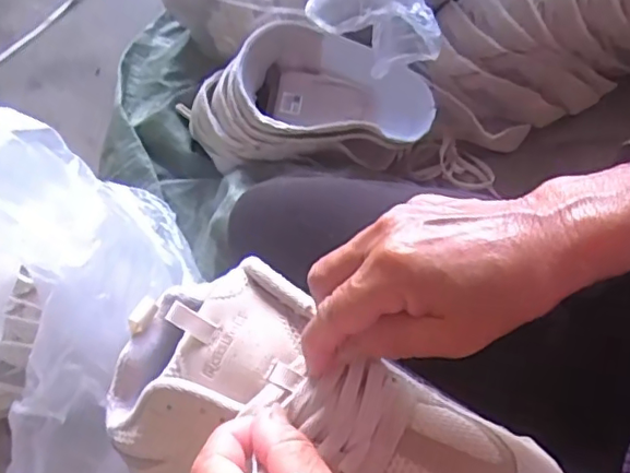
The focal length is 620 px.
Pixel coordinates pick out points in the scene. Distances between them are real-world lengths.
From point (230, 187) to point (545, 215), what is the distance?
0.506m

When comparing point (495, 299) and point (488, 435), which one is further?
point (488, 435)

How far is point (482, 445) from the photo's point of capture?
292 millimetres

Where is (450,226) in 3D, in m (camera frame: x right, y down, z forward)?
(0.058, -0.004, 0.268)

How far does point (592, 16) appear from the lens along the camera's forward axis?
708mm

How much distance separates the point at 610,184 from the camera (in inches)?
10.52

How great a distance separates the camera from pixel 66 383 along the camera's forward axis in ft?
1.876

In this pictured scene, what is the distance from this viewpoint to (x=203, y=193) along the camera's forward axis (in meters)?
0.814

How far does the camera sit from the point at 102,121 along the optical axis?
0.895 meters

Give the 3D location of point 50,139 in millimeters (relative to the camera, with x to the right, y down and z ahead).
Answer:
(-239, -88, 561)

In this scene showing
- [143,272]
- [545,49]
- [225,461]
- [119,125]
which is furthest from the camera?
[119,125]

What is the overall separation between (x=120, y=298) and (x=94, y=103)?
0.459 m

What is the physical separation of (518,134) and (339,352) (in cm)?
58.3

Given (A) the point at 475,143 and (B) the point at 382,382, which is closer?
(B) the point at 382,382

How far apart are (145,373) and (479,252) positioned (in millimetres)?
194

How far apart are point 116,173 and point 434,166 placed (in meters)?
0.416

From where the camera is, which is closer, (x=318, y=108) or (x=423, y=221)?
(x=423, y=221)

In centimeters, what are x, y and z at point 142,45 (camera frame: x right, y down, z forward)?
(-25.5, -28.2, 91.9)

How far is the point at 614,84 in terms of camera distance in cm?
78.8

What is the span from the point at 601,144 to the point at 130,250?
2.137 feet

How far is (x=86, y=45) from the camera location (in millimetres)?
937

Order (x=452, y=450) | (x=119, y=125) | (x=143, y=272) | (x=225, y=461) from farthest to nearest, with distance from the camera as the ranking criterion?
(x=119, y=125) > (x=143, y=272) > (x=452, y=450) > (x=225, y=461)

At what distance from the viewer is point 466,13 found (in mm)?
749
